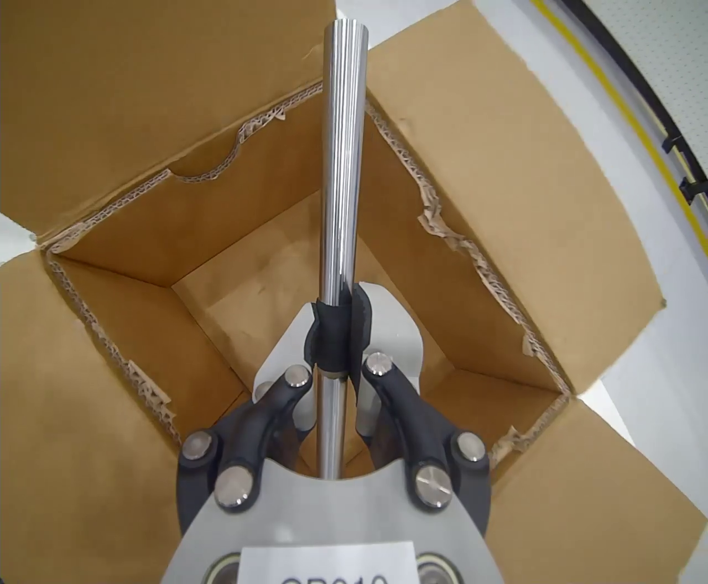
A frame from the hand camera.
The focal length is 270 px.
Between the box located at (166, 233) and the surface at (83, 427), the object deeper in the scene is the box located at (166, 233).
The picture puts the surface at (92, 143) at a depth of one hundred twenty-six millimetres.
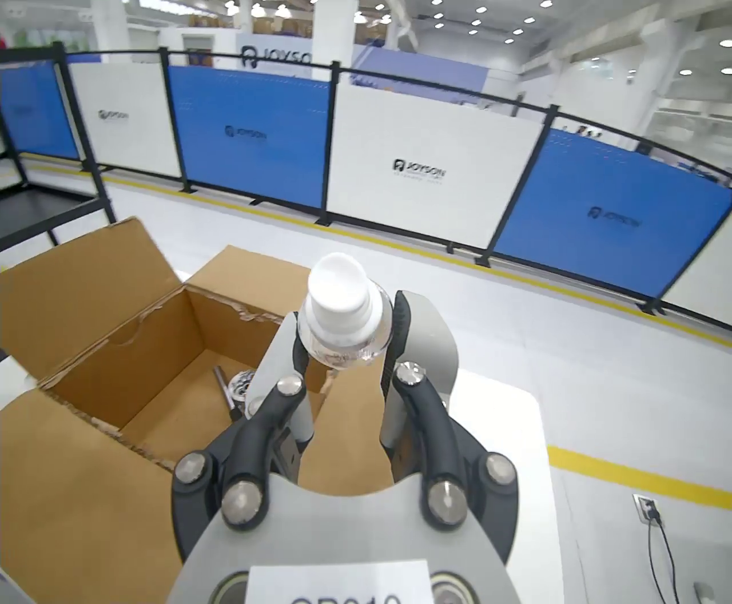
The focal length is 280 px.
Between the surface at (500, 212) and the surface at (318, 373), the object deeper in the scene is the surface at (500, 212).
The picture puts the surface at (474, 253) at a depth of two thousand four hundred fifty-seven millimetres.
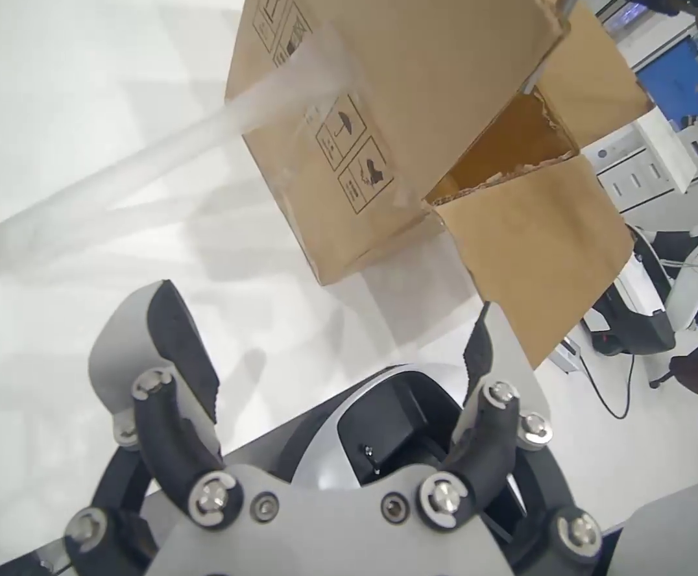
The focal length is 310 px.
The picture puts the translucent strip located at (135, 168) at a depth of two hundred sixty-nine millimetres.
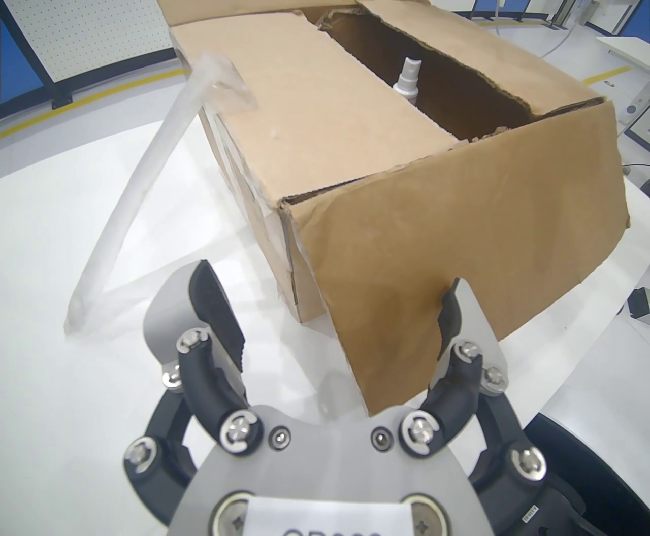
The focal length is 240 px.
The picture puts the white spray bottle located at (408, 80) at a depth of two hundred eighteen millimetres.
